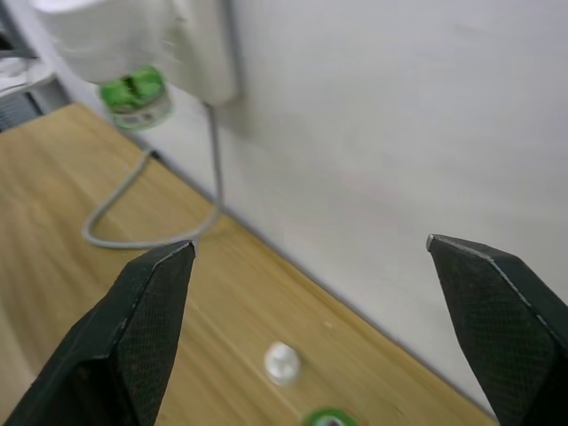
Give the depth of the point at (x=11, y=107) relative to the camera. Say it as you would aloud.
Eighty-six centimetres
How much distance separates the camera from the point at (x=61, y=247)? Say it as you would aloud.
Forty-one centimetres
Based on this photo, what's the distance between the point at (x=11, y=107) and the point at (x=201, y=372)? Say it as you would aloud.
Ninety-two centimetres
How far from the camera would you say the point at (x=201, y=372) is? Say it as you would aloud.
Thirty centimetres
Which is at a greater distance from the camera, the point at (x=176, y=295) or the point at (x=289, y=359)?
The point at (x=289, y=359)
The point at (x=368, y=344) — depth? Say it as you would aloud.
Thirty-one centimetres
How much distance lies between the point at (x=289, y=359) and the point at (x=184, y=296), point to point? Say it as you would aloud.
Twenty-two centimetres
